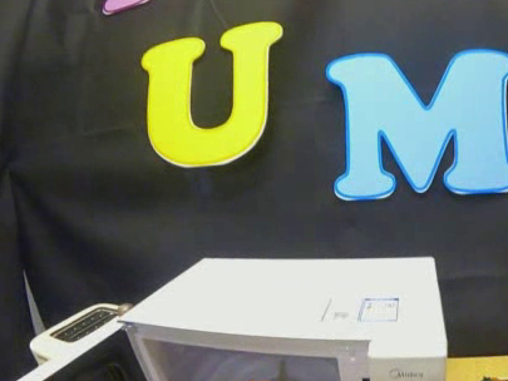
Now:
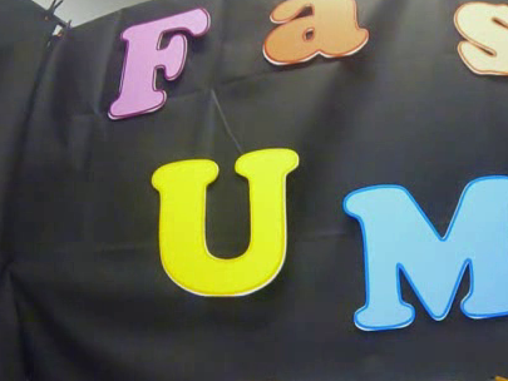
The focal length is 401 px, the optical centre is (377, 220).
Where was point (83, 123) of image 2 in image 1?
[79, 22]
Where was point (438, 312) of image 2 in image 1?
[420, 184]
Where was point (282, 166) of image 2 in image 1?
[266, 37]
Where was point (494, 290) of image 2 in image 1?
[479, 164]
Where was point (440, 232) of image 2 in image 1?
[425, 101]
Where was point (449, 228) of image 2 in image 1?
[434, 97]
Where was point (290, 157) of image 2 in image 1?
[274, 29]
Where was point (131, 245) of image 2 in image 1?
[120, 126]
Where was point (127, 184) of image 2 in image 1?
[118, 71]
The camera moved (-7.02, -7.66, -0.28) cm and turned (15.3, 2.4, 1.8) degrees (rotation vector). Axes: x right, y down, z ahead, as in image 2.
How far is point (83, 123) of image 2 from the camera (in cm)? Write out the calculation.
Match in image 1: (79, 22)
Lens distortion: too large to triangulate
Estimated depth ≈ 73.5 cm
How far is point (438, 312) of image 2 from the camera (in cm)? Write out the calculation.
Match in image 1: (420, 184)
Lens distortion: too large to triangulate
Estimated depth ≈ 76.4 cm
